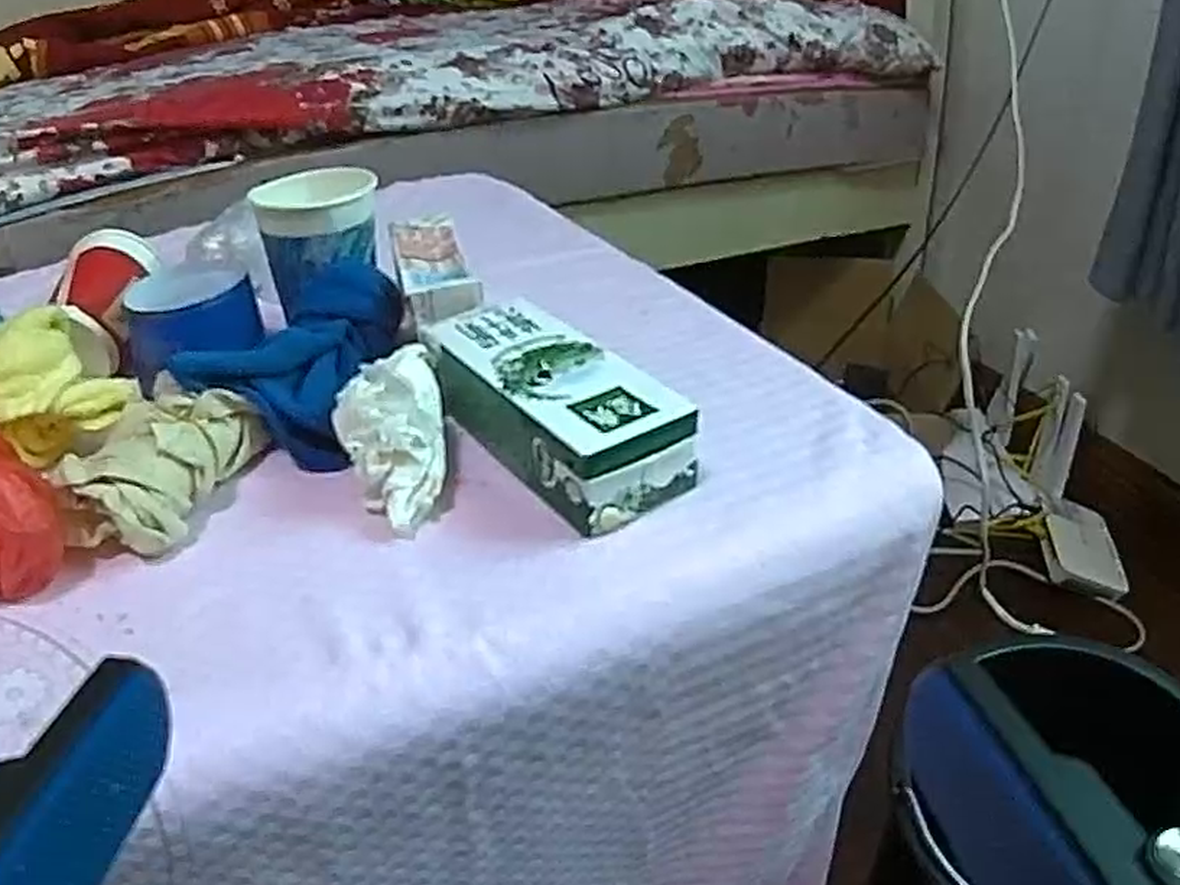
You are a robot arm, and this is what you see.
The blue cloth at (305, 370) lands on which side, right or left, if the image is flipped top-to-bottom? left
If only the right half of the picture were kept, would the white crumpled tissue be cropped out? yes
After a pan to centre the white crumpled tissue that stops halfway, on which side of centre does the white crumpled tissue remain, right or left? left
